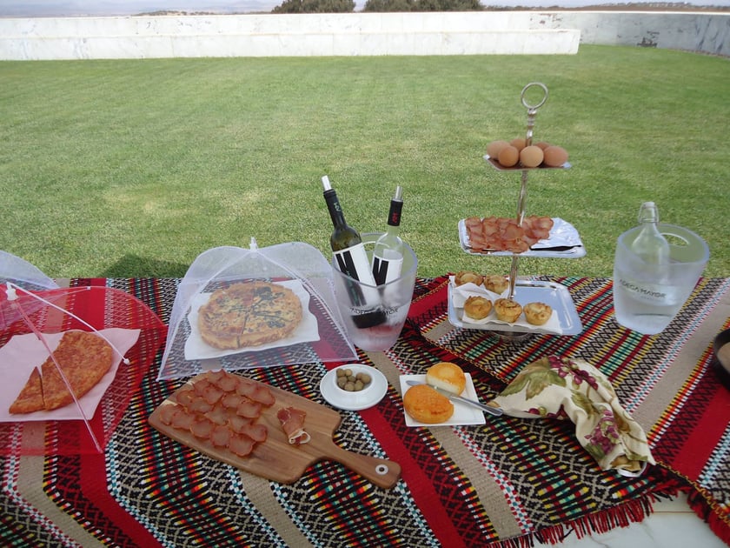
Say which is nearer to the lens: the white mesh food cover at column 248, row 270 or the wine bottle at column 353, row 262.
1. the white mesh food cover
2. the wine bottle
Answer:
2.
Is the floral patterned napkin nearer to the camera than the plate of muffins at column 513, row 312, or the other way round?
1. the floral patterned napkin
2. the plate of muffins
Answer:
1.
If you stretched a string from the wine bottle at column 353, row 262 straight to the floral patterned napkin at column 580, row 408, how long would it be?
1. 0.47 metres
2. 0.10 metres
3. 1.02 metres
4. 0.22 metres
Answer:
1.
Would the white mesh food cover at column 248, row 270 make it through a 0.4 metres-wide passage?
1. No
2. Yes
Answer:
2.
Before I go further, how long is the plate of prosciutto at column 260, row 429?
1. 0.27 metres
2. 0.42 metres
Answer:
2.
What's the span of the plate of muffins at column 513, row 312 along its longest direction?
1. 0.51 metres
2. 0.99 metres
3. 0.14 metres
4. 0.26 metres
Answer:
4.
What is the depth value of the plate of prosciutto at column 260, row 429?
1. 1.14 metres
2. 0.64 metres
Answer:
1.
